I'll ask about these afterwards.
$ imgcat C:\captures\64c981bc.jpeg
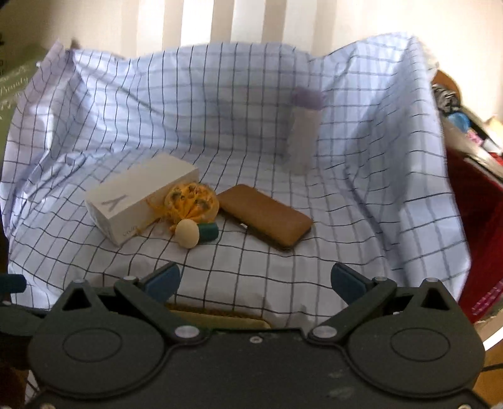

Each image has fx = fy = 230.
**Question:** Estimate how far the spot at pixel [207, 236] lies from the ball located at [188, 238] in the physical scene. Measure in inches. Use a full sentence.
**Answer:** The distance of the ball located at [188, 238] from the spot at pixel [207, 236] is about 1.1 in.

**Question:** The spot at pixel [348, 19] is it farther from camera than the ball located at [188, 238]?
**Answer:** Yes.

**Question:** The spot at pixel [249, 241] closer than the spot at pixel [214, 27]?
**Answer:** Yes.

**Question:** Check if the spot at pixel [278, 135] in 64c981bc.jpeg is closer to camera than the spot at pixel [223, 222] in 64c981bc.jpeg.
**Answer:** No.

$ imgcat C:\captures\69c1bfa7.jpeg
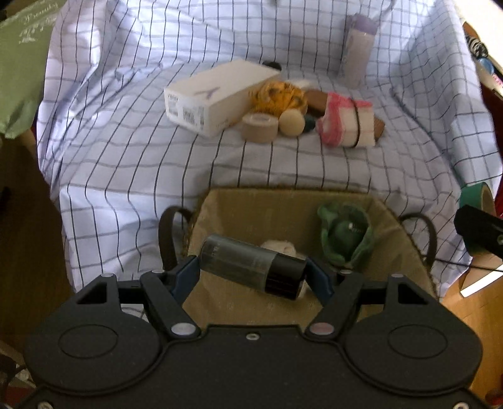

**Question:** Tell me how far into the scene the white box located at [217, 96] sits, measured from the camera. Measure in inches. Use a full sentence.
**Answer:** The scene depth at the white box located at [217, 96] is 10.9 in.

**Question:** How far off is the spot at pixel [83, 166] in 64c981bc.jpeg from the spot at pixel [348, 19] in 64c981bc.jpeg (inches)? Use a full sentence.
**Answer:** The estimated distance from the spot at pixel [83, 166] in 64c981bc.jpeg to the spot at pixel [348, 19] in 64c981bc.jpeg is 28.8 in.

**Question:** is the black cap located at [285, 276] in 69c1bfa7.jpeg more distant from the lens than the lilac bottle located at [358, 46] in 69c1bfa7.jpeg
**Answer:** No.

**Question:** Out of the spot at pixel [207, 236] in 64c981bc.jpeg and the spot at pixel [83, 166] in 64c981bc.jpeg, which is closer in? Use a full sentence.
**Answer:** For the spot at pixel [207, 236] in 64c981bc.jpeg versus the spot at pixel [83, 166] in 64c981bc.jpeg, closer to the camera is the spot at pixel [207, 236] in 64c981bc.jpeg.

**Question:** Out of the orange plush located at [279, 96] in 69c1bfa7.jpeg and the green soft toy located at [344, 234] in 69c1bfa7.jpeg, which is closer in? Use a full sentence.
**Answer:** Looking at the orange plush located at [279, 96] in 69c1bfa7.jpeg and the green soft toy located at [344, 234] in 69c1bfa7.jpeg, the camera sits closer to the green soft toy.

